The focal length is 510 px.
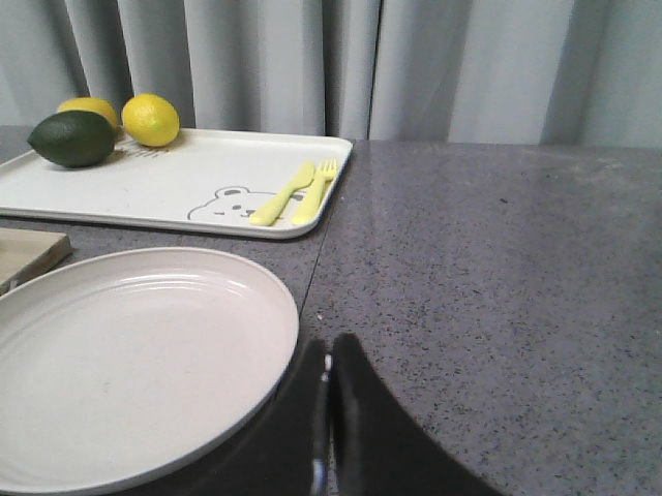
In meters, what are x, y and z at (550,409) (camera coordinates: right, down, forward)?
(0.120, 0.094, 0.277)

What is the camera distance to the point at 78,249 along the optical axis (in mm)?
436

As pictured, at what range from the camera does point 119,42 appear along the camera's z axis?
72.8 centimetres

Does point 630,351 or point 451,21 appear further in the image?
point 451,21

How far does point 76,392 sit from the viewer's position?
290mm

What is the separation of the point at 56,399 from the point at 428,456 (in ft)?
0.91

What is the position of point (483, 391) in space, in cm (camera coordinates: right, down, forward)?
(8.8, 8.8, 28.9)

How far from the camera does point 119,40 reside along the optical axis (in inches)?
28.62

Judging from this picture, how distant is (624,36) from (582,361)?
1.646ft

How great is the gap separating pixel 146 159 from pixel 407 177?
31.4 centimetres

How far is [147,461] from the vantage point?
247 mm

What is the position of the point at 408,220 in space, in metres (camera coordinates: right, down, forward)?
(0.076, -0.015, 0.480)

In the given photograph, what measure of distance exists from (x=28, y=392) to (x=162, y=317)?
87 mm

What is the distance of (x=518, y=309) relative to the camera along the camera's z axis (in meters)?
0.36

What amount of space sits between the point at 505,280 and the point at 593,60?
423mm

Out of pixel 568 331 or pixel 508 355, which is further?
pixel 568 331

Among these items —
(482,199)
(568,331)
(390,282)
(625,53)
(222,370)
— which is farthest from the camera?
(625,53)

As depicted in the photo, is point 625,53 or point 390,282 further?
point 625,53

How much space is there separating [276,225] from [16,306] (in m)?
0.21

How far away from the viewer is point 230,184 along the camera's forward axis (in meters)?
0.55

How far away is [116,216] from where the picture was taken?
0.46 metres

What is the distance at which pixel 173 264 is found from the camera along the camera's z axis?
1.239 feet

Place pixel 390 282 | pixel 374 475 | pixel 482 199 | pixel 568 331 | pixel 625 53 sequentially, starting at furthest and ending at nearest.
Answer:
pixel 625 53
pixel 482 199
pixel 390 282
pixel 568 331
pixel 374 475
